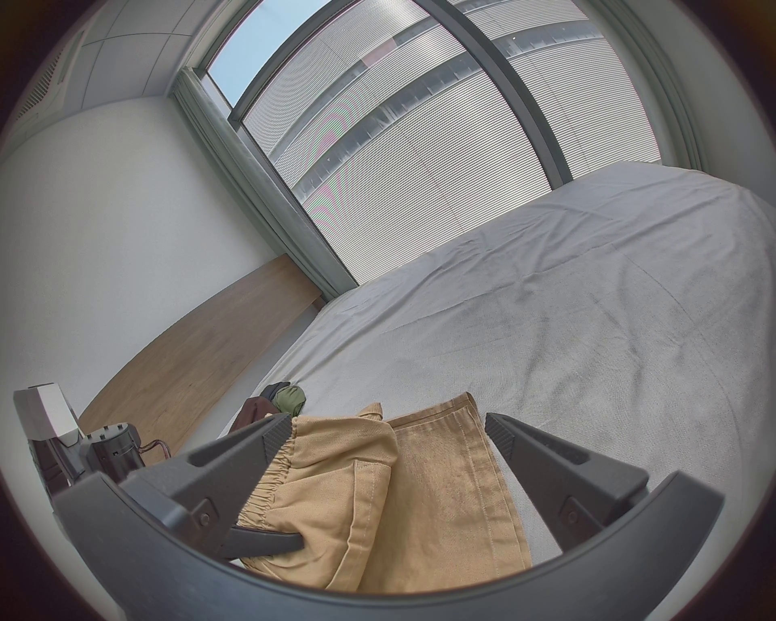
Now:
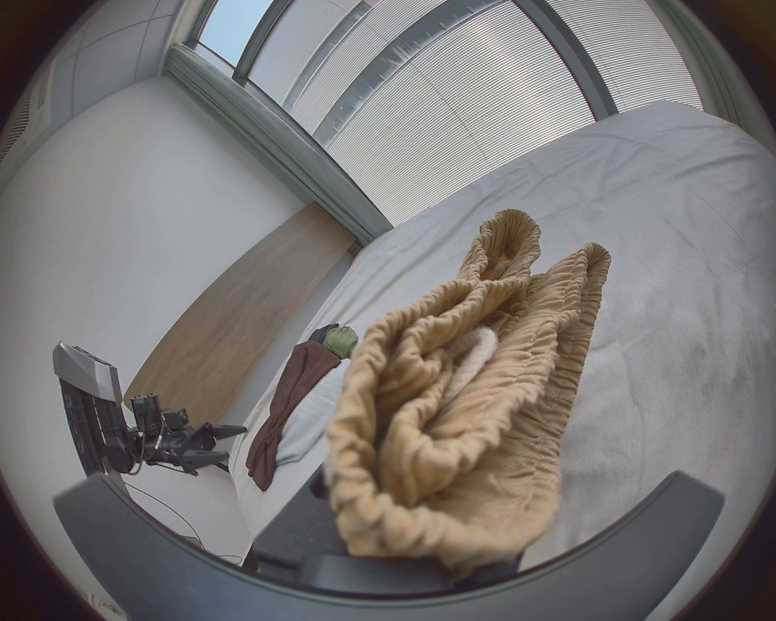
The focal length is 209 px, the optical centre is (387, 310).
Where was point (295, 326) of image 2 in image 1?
[251, 377]
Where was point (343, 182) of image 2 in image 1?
[314, 238]
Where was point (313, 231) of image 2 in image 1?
[280, 282]
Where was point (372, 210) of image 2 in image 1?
[338, 268]
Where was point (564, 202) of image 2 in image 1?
[502, 280]
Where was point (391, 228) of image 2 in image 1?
[355, 286]
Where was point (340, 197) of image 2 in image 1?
[309, 252]
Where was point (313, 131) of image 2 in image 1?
[295, 183]
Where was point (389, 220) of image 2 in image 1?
[355, 278]
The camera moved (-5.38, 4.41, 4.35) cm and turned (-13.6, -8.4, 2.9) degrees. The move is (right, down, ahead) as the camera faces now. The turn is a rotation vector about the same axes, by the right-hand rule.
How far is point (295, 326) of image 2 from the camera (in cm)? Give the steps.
Match in image 1: (251, 377)
Lens distortion: too large to triangulate
Depth by eye: about 100.2 cm
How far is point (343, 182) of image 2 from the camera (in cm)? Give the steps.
Match in image 1: (314, 238)
Lens distortion: too large to triangulate
Depth by eye: about 111.9 cm
